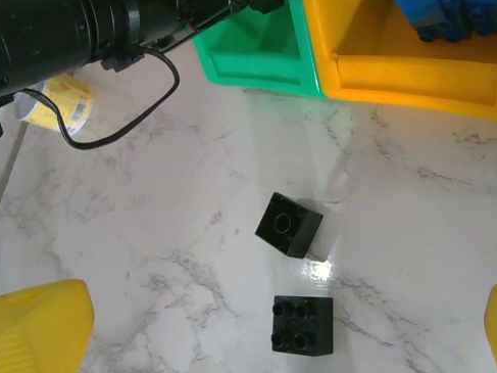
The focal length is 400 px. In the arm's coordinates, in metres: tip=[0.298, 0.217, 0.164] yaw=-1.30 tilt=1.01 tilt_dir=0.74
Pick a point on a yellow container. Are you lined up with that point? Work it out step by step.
Yellow container: pixel (374, 58)
Going straight down, the gripper lands at: (459, 320)
Gap right in the picture: about -0.011 m
Gap up in the picture: about 0.134 m
Picture right, in the arm's axes = (cos(yaw), sin(yaw)) = (cos(-1.30), sin(-1.30)) = (0.267, -0.964)
Picture up, in the arm's axes = (-sin(yaw), cos(yaw)) = (0.964, 0.267)
Move = gap right * picture right + gap up * picture up = -0.011 * (0.267, -0.964) + 0.134 * (0.964, 0.267) = (0.126, 0.046) m
Target = tip + move = (0.298, 0.217) + (0.126, 0.046) = (0.424, 0.263) m
Distance to move = sqrt(0.126^2 + 0.046^2) = 0.134 m
Lined up (within 0.02 m)? 0.134 >= 0.02, so no
